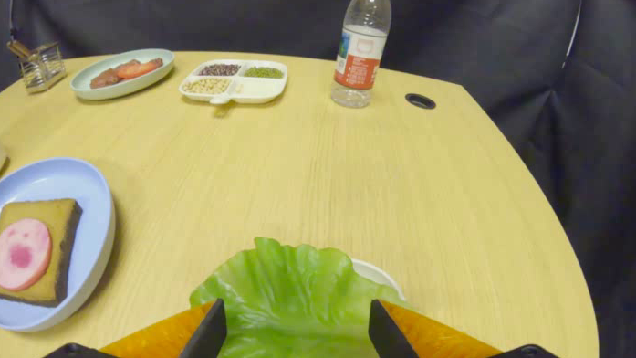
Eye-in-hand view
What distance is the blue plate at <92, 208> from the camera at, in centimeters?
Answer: 20.3 centimeters
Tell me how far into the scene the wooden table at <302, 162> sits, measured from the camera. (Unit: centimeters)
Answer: 31.5 centimeters
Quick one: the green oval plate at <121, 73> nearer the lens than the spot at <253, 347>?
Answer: No
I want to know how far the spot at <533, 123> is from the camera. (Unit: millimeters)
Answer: 716 millimeters
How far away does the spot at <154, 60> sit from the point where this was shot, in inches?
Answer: 18.4 inches
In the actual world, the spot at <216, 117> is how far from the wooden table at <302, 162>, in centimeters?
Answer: 14.9 centimeters
